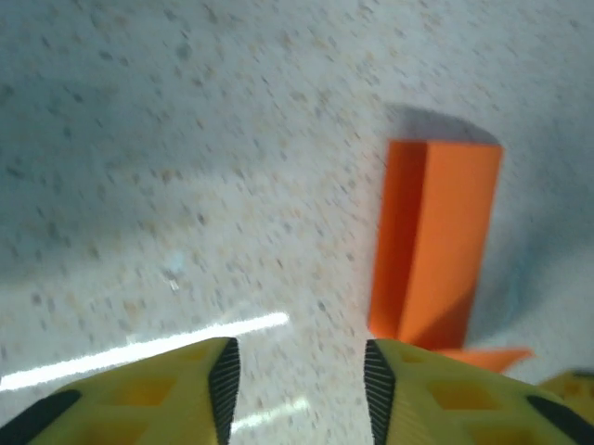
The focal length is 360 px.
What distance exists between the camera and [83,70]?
99 mm

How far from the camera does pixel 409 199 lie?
17.1cm

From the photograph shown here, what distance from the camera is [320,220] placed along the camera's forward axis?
0.157m

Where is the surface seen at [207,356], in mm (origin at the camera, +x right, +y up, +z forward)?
(-19, -29, 78)

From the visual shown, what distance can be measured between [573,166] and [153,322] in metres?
0.317

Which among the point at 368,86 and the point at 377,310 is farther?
the point at 377,310

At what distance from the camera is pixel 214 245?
13.3 centimetres

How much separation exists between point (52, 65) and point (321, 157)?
0.094 meters

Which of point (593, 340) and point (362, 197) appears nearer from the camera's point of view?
point (362, 197)

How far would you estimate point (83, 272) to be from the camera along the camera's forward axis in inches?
4.37

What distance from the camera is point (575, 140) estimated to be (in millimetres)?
272

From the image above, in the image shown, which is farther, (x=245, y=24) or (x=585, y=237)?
(x=585, y=237)

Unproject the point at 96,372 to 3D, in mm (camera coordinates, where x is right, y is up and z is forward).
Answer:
(-68, -51, 120)

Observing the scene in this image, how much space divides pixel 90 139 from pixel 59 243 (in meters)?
0.032

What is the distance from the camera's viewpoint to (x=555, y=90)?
238mm

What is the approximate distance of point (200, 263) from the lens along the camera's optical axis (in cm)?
13.2

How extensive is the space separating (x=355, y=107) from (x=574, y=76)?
0.200 m
